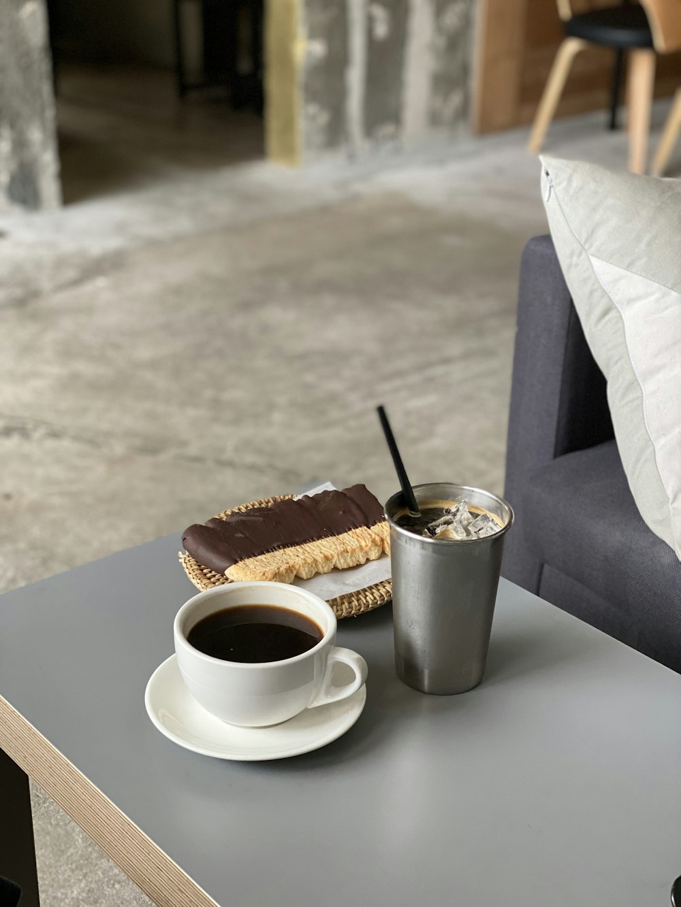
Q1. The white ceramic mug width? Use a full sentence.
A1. The physical width of the white ceramic mug comes out to 0.3 feet.

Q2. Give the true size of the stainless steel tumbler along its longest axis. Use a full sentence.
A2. At full length, the stainless steel tumbler measures close to 0.5 feet.

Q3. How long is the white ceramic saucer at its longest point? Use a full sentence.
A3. The length of the white ceramic saucer is about 0.5 feet.

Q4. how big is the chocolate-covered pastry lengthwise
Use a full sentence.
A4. Measured along its longest side, the chocolate-covered pastry is about 0.5 feet.

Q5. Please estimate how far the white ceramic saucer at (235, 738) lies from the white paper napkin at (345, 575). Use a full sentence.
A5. The white ceramic saucer at (235, 738) and the white paper napkin at (345, 575) sit about 0.7 feet from each other.

